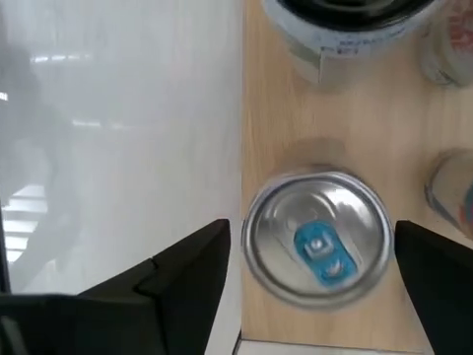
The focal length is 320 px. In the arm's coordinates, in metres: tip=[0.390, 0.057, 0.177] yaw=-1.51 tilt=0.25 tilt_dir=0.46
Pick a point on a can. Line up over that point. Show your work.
Can: pixel (316, 232)
Where the gripper would land: (315, 233)
Gap right in the picture: about 0.000 m
Gap up in the picture: about 0.001 m
Picture right, in the arm's axes = (cos(yaw), sin(yaw)) = (cos(-1.51), sin(-1.51)) = (0.061, -0.998)
Picture up, in the arm's axes = (-sin(yaw), cos(yaw)) = (0.998, 0.061)
Move = gap right * picture right + gap up * picture up = 0.000 * (0.061, -0.998) + 0.001 * (0.998, 0.061) = (0.001, 0.000) m
Goal = tip + move = (0.390, 0.057) + (0.001, 0.000) = (0.391, 0.057) m
Length of the move = sqrt(0.001^2 + 0.000^2) = 0.001 m
Lined up before the move (within 0.02 m)? 0.001 < 0.02, so yes
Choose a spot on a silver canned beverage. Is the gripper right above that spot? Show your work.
Silver canned beverage: pixel (338, 31)
Where the gripper would land: (315, 233)
Gap right in the picture: about 0.005 m
Gap up in the picture: about 0.059 m
Picture right, in the arm's axes = (cos(yaw), sin(yaw)) = (cos(-1.51), sin(-1.51)) = (0.061, -0.998)
Picture up, in the arm's axes = (-sin(yaw), cos(yaw)) = (0.998, 0.061)
Move = gap right * picture right + gap up * picture up = 0.005 * (0.061, -0.998) + 0.059 * (0.998, 0.061) = (0.059, -0.001) m
Goal = tip + move = (0.390, 0.057) + (0.059, -0.001) = (0.449, 0.056) m
Length of the move = sqrt(0.059^2 + (-0.001)^2) = 0.059 m
Lined up (within 0.02 m)? 0.059 >= 0.02, so no
